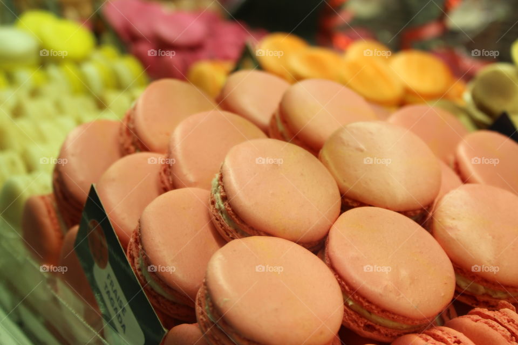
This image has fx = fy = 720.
**The macaron located at (387, 273) — depth, in centimetres? No need to be exact.**
Roughly 23 centimetres

**Does the pink macaron located at (174, 249) sit beyond the 54 centimetres mark from the camera?**
Nope

**How far into the scene is the macaron filling located at (154, 282), counting from the camera, in centimetres? No need to be exact.**
Roughly 24 centimetres

**Estimate how far from the lens the cream filling located at (376, 317) is. I need it in centimetres. No need to be exact.**
Roughly 23 centimetres

**i need the depth for point (384, 241)
I need it in centimetres. No need to be exact.**
Roughly 23 centimetres

**Need depth of point (158, 98) from the camera. I need it in centimetres. No need to be exact.**
Roughly 29 centimetres

**Estimate the distance from the camera to point (179, 149). I need it in centimetres. No need to be exact.**
Roughly 26 centimetres

**The macaron filling located at (154, 282) and the cream filling located at (376, 317): distance, in centimetres? No need to be exact.**
Roughly 7 centimetres

